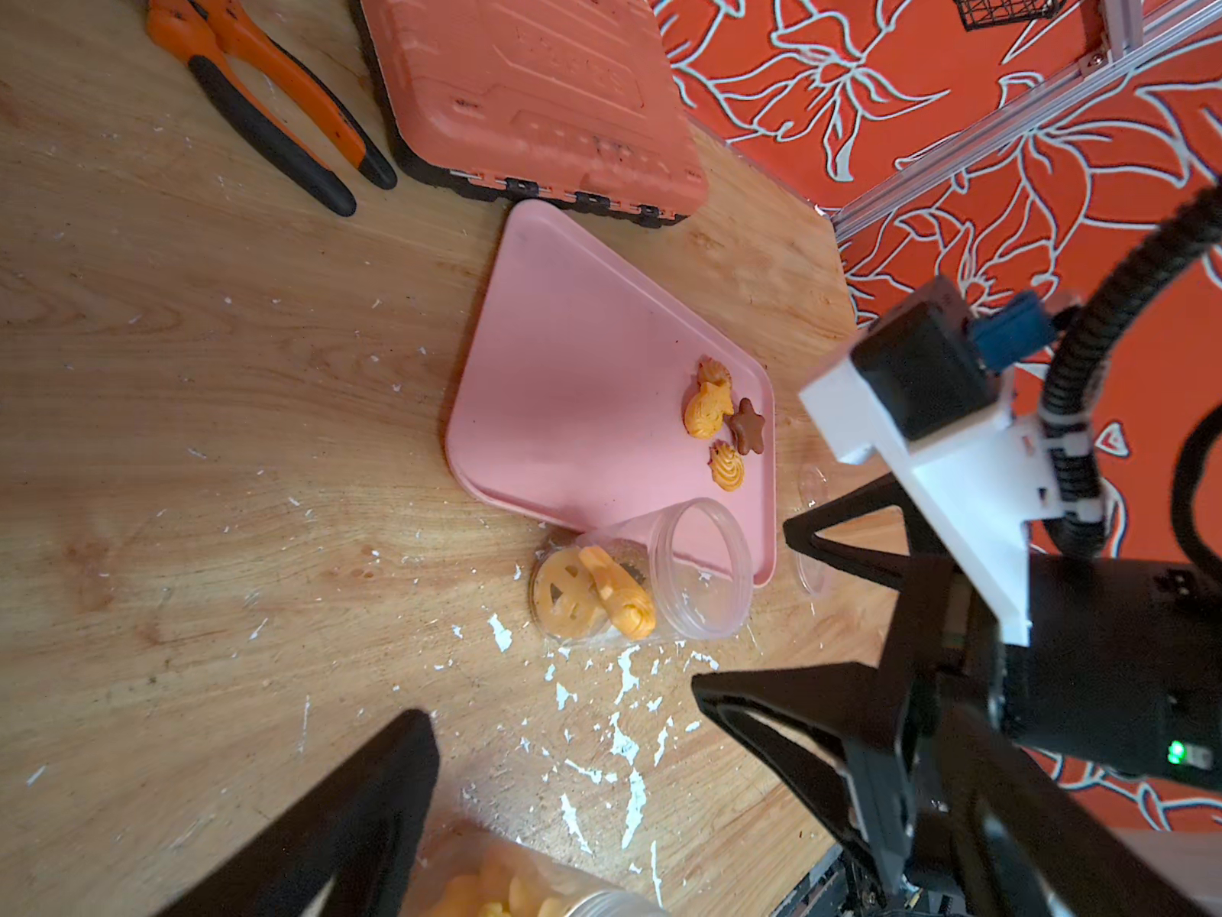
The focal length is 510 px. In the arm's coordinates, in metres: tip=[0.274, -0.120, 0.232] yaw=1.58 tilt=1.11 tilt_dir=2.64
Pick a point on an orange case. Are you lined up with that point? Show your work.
Orange case: at (531, 93)
Where the gripper would land if it went straight down: (349, 712)
Error right in the image: about 0.010 m
Error up in the image: about 0.349 m
Image right, in the arm's axes = (cos(yaw), sin(yaw)) = (cos(1.58), sin(1.58)) = (-0.009, 1.000)
Image up, in the arm's axes = (-sin(yaw), cos(yaw)) = (-1.000, -0.009)
Move = error right * image right + error up * image up = 0.010 * (-0.009, 1.000) + 0.349 * (-1.000, -0.009) = (-0.349, 0.007) m
Goal = tip + move = (0.274, -0.120) + (-0.349, 0.007) = (-0.075, -0.113) m
Length of the move = sqrt((-0.349)^2 + 0.007^2) = 0.349 m
Lined up (within 0.02 m)? 0.349 >= 0.02, so no
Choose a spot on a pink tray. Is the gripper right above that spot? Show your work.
Pink tray: at (567, 444)
Where the gripper would land if it went straight down: (349, 712)
Error right in the image: about 0.097 m
Error up in the image: about 0.155 m
Image right, in the arm's axes = (cos(yaw), sin(yaw)) = (cos(1.58), sin(1.58)) = (-0.009, 1.000)
Image up, in the arm's axes = (-sin(yaw), cos(yaw)) = (-1.000, -0.009)
Move = error right * image right + error up * image up = 0.097 * (-0.009, 1.000) + 0.155 * (-1.000, -0.009) = (-0.156, 0.096) m
Goal = tip + move = (0.274, -0.120) + (-0.156, 0.096) = (0.118, -0.024) m
Length of the move = sqrt((-0.156)^2 + 0.096^2) = 0.183 m
Lined up (within 0.02 m)? 0.183 >= 0.02, so no
